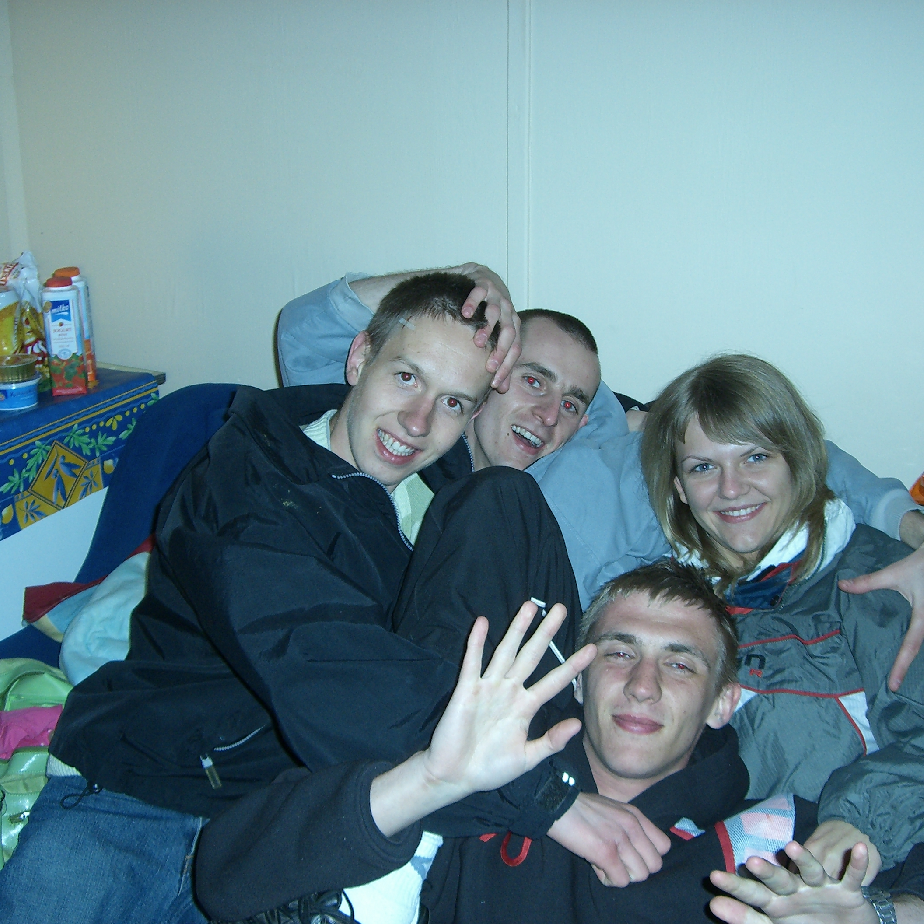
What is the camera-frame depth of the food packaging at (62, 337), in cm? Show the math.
Edge pixels: (58, 277), (69, 395)
Physical size across the view ≈ 19.4 cm
Size in pixels = √((69 - 58)² + (395 - 277)²) = 119 px
Focal length ≈ 1350 px
Depth = focal length · physical size / size in pixels = 1350 · 19.4 / 119 = 220.1 cm
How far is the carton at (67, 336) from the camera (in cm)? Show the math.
Edge pixels: (58, 277), (70, 395)
Physical size across the view ≈ 19.3 cm
Size in pixels = √((70 - 58)² + (395 - 277)²) = 119 px
Depth = focal length · physical size / size in pixels = 1350 · 19.3 / 119 = 218.9 cm
